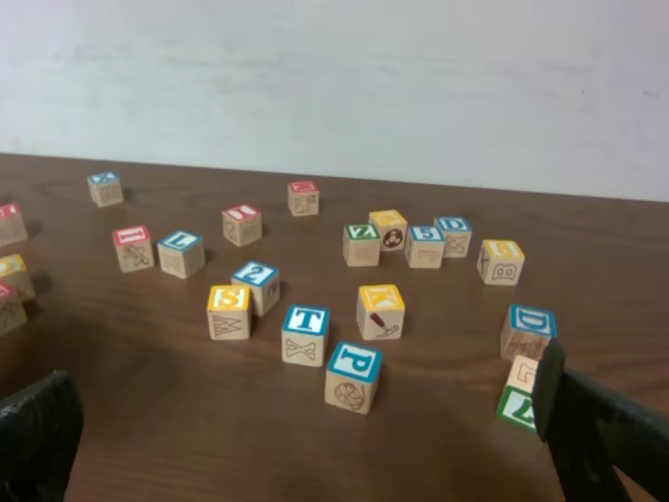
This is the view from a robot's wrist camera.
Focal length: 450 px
Query: Give the depth of the point at <429, 317> relative to the camera.
[A] 0.385 m
[B] 0.693 m
Result: A
Query: Give the depth of the point at <285, 241> relative to the camera.
[A] 1.088 m
[B] 0.472 m
[C] 0.717 m
[D] 0.311 m
Result: B
Query: Give the depth of the point at <570, 239> relative to the camera.
[A] 1.107 m
[B] 0.515 m
Result: B
Query: Give the depth of the point at <27, 69> relative to the camera.
[A] 1.135 m
[B] 0.810 m
[C] 0.579 m
Result: C
